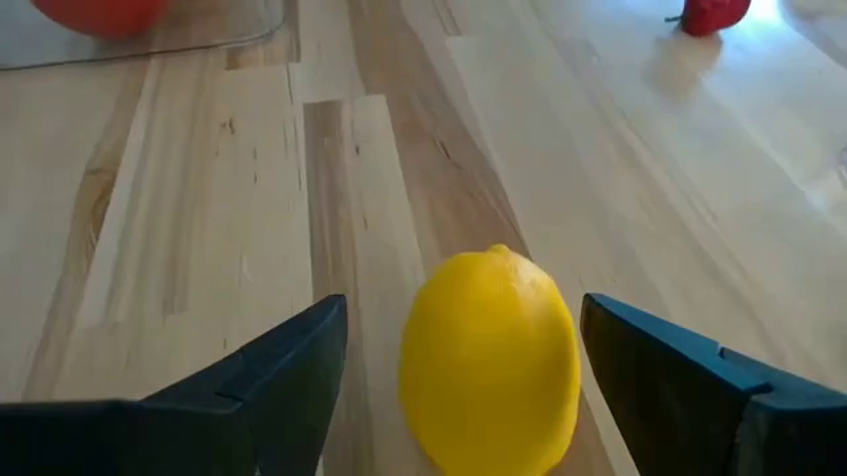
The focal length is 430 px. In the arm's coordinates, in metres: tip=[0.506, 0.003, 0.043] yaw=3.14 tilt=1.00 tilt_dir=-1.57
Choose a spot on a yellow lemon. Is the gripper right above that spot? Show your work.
Yellow lemon: pixel (490, 349)
Where the gripper would land: (472, 312)
Error right in the image ≈ 0.004 m
Error up in the image ≈ -0.009 m
Image right, in the arm's axes = (cos(yaw), sin(yaw)) = (cos(3.14), sin(3.14)) = (-1.000, 0.002)
Image up, in the arm's axes = (-sin(yaw), cos(yaw)) = (-0.002, -1.000)
Move = error right × image right + error up × image up = 0.004 × (-1.000, 0.002) + (-0.009) × (-0.002, -1.000) = (-0.004, 0.009) m
Target = tip + move = (0.506, 0.003) + (-0.004, 0.009) = (0.502, 0.012) m
Distance to move = √((-0.004)² + 0.009²) = 0.010 m
Lined up (within 0.02 m)? 0.010 < 0.02, so yes
